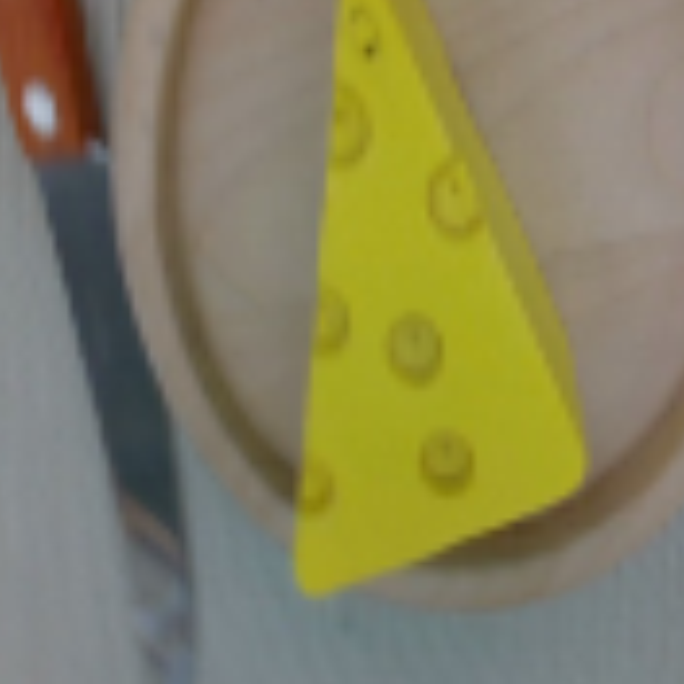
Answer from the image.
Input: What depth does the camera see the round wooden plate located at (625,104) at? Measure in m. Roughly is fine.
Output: 0.18 m or so.
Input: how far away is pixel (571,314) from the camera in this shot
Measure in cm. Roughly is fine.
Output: 19 cm.
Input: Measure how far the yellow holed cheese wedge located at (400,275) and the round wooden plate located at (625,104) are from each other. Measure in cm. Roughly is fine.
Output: Straight line: 5 cm.
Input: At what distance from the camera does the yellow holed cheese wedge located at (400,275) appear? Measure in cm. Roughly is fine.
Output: Close to 16 cm.
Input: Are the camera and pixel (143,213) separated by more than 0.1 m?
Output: Yes
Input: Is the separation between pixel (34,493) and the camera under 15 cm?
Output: No
